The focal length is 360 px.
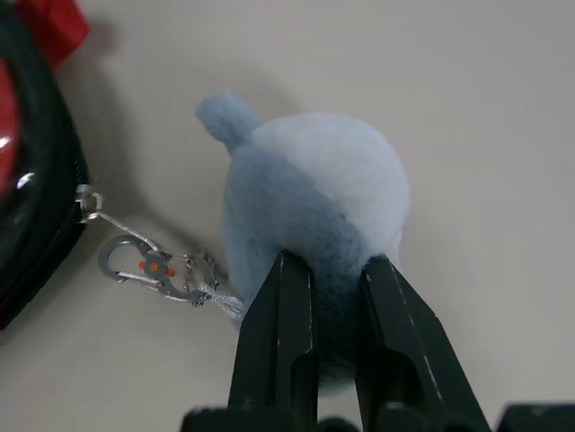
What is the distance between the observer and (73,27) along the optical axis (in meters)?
0.142

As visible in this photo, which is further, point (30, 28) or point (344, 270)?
point (30, 28)

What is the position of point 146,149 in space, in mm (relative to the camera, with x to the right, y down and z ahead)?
(-58, -28, 150)

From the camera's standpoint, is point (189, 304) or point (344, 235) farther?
point (189, 304)

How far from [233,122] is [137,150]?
0.072 meters

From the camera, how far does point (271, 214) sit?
83 mm

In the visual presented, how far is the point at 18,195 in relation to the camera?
0.114m

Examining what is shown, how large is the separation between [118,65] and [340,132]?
0.390 feet

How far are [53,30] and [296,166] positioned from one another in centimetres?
12.5

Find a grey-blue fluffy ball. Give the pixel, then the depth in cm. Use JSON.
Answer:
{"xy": [314, 208], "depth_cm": 7.7}

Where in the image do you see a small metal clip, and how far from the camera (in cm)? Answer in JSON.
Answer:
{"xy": [148, 265], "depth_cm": 13.6}

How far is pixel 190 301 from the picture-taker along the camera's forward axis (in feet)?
0.444

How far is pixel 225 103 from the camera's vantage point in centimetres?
9.9

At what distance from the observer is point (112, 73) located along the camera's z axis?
0.502ft

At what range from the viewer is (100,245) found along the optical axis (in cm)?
13.6

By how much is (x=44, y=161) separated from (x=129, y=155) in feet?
0.111

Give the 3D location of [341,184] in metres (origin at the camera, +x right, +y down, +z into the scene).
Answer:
(0.013, -0.007, 0.081)

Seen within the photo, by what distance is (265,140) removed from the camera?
0.089 meters
